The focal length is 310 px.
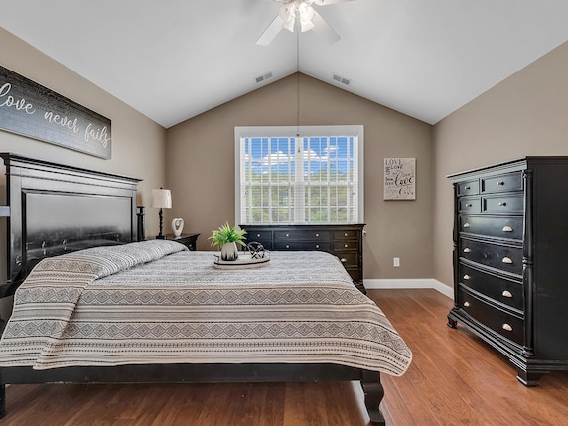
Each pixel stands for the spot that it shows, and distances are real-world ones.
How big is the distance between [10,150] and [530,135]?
159 inches

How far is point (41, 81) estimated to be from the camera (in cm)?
240

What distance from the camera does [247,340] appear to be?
5.77ft

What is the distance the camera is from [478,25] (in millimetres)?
2453

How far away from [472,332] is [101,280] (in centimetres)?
302

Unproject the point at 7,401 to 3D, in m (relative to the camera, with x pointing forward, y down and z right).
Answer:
(1.94, 1.15, -1.69)

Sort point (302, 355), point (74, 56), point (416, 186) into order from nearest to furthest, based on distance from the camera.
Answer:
1. point (302, 355)
2. point (74, 56)
3. point (416, 186)

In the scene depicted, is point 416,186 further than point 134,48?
Yes

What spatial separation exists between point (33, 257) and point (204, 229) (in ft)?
8.63

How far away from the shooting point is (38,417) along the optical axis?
178 cm

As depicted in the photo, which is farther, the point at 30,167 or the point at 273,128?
the point at 273,128

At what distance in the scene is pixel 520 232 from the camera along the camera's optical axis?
2.09 m

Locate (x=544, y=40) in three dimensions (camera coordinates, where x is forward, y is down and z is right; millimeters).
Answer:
(2328, -1326, 2003)

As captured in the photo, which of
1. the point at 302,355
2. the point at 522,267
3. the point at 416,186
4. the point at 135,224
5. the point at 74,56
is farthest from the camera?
the point at 416,186

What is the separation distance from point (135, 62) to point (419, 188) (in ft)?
12.8

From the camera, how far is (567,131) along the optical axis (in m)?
2.27

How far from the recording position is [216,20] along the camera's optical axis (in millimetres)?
2808

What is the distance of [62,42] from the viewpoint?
2405 mm

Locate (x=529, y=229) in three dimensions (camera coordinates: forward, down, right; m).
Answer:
(2.03, 0.11, 1.64)

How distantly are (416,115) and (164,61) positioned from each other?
337 cm

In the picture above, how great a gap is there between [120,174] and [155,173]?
837mm

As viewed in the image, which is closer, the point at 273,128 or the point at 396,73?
the point at 396,73

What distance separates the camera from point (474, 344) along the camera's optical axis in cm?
266
